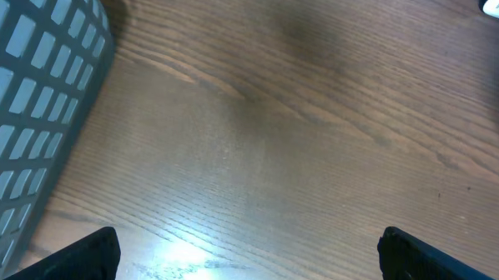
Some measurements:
How far forward, along the gripper's axis, is the grey plastic basket at (x=45, y=41) from the tips of the jaws? A rough figure will do. Spell it out. -> Fourteen centimetres
Where does the grey plastic basket at (x=45, y=41) sit laterally compared with the fingertips? A rough figure will do. Spell it out. -> Fifteen centimetres left
Teleop check: in the wrist view, should I jog up or down to line up with the grey plastic basket at (x=45, y=41), and how far? A rough figure will do. Spell it out. -> Six centimetres up
